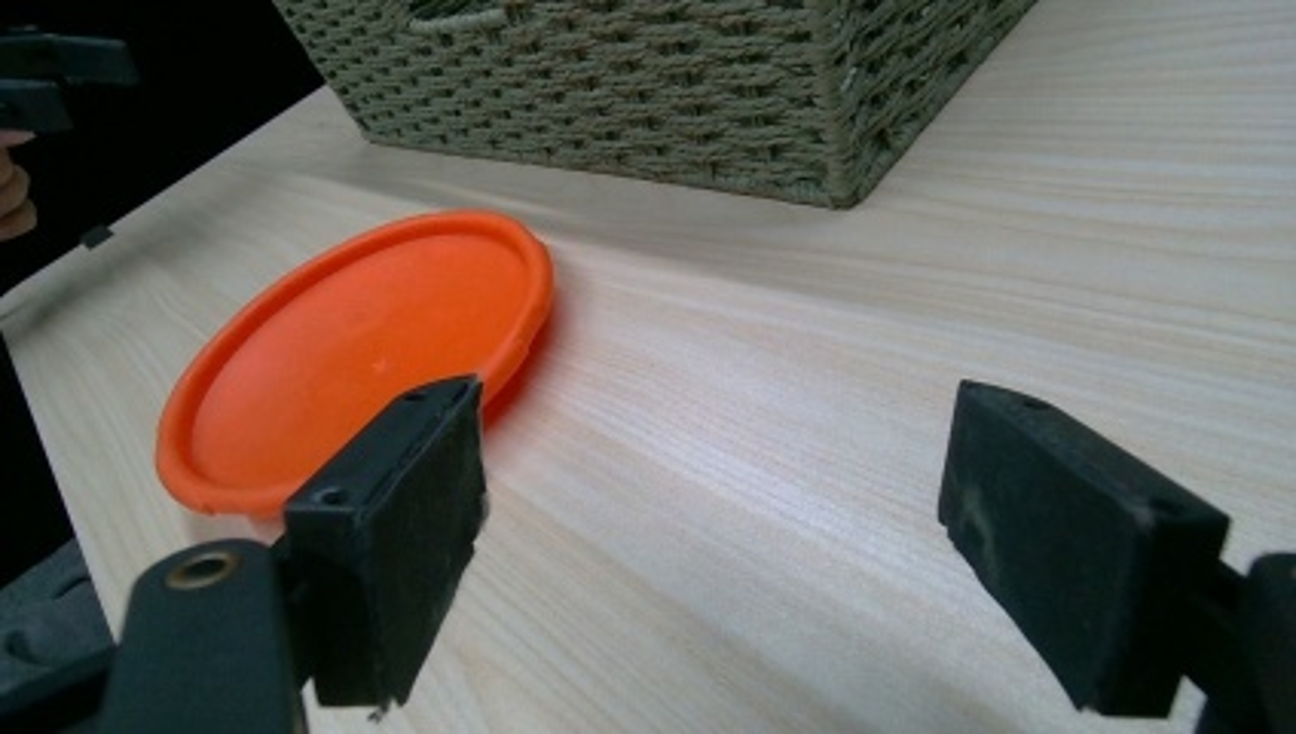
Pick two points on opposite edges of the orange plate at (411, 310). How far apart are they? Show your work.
Real size ~ 14.9 cm
Edge pixels: (155, 460), (546, 251)
Size in pixels = sqrt((546 - 155)**2 + (460 - 251)**2) = 443 px
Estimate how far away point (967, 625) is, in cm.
12.7
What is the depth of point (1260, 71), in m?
0.197
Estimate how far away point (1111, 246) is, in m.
0.173
